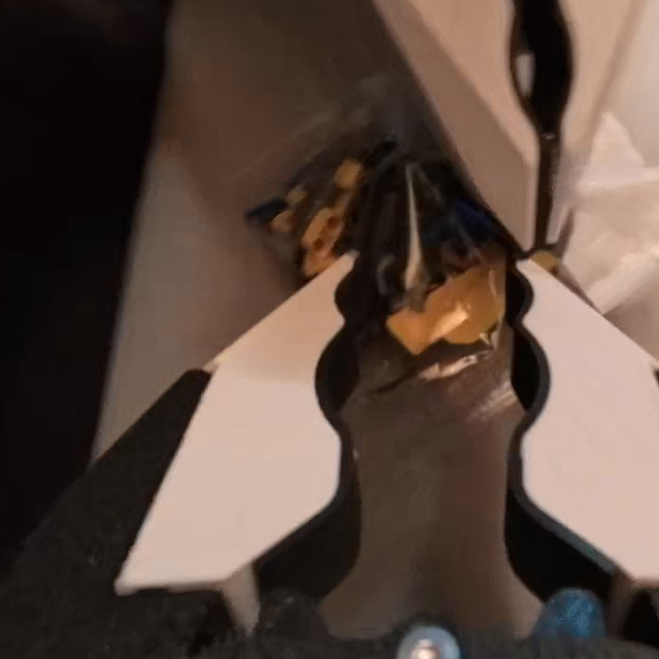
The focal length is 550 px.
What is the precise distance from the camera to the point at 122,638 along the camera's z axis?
6.4cm

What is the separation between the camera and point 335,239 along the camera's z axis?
0.16 metres

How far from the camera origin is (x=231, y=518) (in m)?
0.07

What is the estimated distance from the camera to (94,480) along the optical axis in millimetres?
84

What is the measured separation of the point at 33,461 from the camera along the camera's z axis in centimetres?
20.7

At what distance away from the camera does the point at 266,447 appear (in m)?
0.08

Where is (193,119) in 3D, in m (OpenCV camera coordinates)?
(-0.049, -0.084, 0.231)

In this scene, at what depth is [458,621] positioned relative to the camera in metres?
0.17

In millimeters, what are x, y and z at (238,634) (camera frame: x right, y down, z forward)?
(-9, 36, 70)

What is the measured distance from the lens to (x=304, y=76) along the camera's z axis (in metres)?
0.22

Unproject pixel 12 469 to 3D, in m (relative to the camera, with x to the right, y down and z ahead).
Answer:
(-0.095, 0.044, 0.201)

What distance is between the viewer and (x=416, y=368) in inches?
6.99
